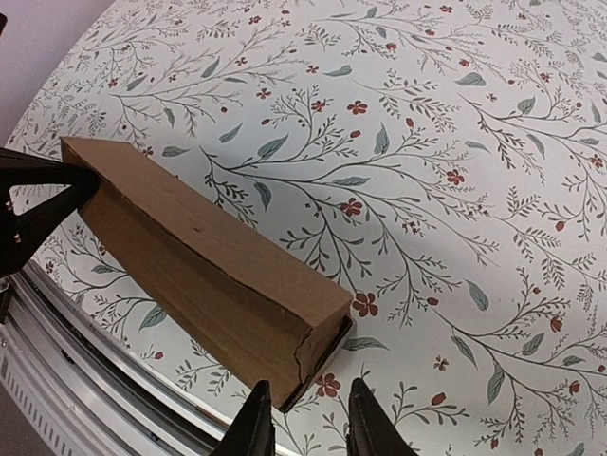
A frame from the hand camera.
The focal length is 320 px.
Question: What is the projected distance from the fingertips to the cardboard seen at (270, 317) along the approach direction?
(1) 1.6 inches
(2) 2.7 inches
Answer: 1

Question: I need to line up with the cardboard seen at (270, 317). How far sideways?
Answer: left by 0.6 inches

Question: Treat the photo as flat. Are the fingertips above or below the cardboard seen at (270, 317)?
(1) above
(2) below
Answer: 2

